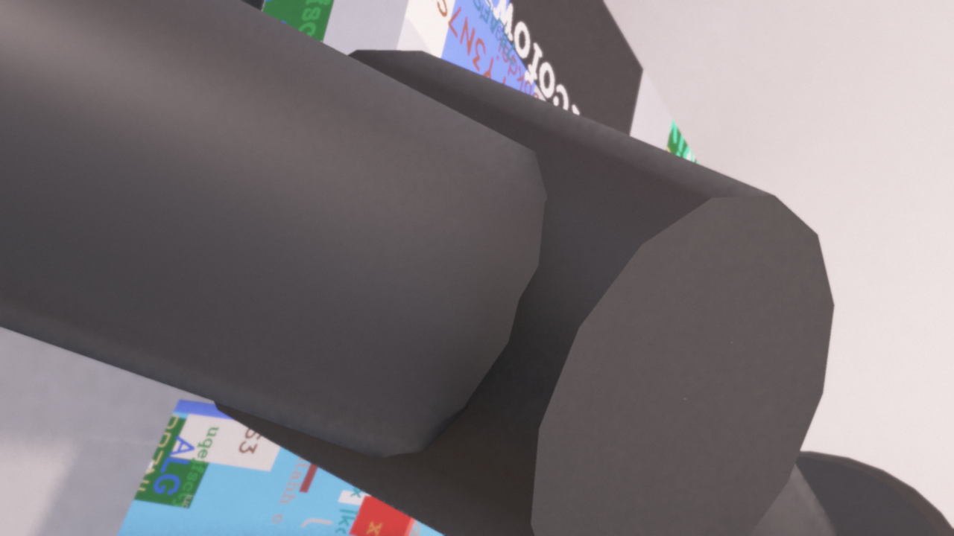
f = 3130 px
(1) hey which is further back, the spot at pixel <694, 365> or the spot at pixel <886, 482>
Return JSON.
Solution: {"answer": "spot at pixel <886, 482>"}
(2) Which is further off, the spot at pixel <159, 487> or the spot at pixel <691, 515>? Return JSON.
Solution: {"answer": "spot at pixel <159, 487>"}
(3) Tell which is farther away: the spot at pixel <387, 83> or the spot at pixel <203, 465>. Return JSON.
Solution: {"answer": "spot at pixel <203, 465>"}
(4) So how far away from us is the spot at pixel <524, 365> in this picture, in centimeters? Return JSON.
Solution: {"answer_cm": 57.5}
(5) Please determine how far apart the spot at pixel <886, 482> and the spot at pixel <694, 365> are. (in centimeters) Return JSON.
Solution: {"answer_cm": 16.8}
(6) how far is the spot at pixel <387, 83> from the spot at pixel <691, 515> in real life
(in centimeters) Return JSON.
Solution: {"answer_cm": 11.4}
